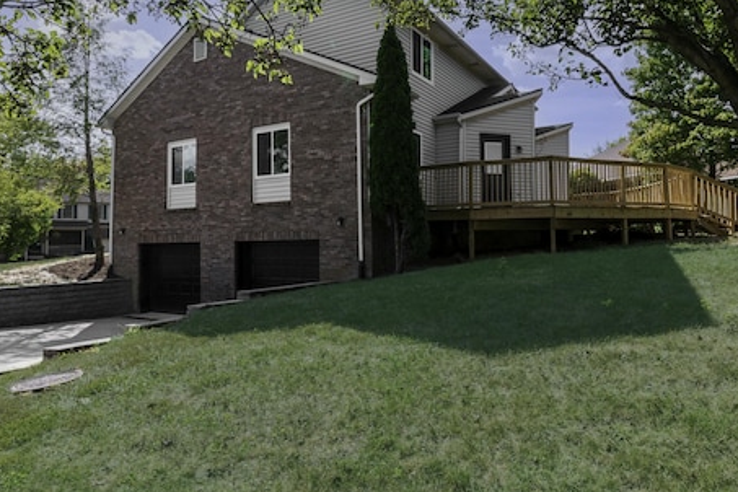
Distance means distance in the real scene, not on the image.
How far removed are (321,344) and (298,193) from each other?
23.1ft

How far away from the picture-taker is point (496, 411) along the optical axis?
14.7ft

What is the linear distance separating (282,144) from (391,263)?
392cm

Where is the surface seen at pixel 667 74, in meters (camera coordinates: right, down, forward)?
(12.21, -7.03, 22.20)

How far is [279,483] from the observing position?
390 centimetres

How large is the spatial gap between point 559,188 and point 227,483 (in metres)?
10.6

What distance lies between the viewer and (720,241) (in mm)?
11910

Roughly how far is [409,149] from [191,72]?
7138 mm

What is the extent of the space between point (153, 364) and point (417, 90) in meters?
10.2

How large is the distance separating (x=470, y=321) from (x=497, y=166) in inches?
331

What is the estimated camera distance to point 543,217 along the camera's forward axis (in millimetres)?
12518

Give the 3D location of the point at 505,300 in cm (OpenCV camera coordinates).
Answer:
(193, 76, 795)

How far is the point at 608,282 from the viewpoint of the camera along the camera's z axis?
832 centimetres

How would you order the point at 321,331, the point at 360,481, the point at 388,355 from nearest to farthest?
the point at 360,481
the point at 388,355
the point at 321,331

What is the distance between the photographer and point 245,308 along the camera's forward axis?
973cm

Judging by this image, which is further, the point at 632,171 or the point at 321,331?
the point at 632,171

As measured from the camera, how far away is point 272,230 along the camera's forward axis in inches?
542

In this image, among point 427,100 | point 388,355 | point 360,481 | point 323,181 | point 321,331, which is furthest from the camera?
point 427,100

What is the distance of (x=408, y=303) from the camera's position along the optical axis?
8.38 metres

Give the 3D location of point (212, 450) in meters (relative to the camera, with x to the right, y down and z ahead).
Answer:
(-1.16, 1.52, 4.46)

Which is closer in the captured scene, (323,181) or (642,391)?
(642,391)

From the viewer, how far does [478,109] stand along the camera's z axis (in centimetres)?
1534

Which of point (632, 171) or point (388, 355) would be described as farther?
point (632, 171)
